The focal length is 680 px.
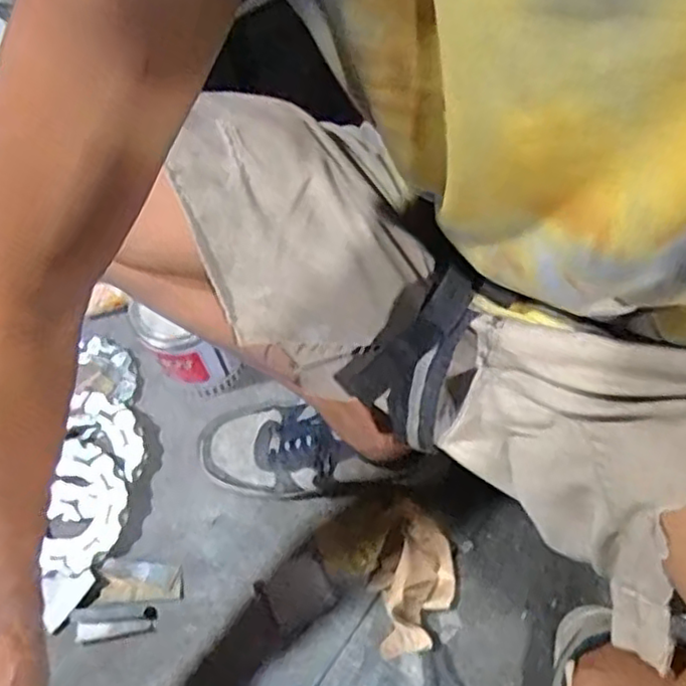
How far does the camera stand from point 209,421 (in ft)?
2.557

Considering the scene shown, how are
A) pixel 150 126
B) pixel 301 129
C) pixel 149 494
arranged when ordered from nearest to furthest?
1. pixel 150 126
2. pixel 301 129
3. pixel 149 494

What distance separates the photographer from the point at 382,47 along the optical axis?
0.263m

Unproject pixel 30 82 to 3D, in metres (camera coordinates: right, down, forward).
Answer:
(-0.128, -0.107, 0.278)

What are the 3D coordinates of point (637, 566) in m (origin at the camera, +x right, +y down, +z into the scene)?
(0.185, 0.140, 0.426)

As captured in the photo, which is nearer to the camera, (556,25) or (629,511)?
(556,25)

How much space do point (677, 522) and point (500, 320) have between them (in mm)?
150

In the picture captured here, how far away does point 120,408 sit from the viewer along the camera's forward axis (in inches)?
29.87

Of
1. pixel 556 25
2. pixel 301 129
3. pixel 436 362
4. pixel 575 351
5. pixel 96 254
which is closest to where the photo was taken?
pixel 556 25

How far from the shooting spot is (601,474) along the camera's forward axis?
43.1 cm

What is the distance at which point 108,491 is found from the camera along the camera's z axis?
717 millimetres

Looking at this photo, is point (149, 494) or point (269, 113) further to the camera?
point (149, 494)

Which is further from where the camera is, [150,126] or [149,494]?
[149,494]

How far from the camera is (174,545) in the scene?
71.5 cm

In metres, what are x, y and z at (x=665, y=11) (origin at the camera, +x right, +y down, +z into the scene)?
(0.099, -0.102, 0.210)

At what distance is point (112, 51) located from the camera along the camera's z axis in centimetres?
25.4

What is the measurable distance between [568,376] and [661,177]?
17.8cm

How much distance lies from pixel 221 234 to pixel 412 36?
0.261 meters

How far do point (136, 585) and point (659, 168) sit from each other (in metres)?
0.629

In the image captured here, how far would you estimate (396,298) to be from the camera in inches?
19.62

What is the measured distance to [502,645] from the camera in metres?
0.646

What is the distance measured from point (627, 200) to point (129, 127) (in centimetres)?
20.4

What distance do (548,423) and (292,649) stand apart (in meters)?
0.366
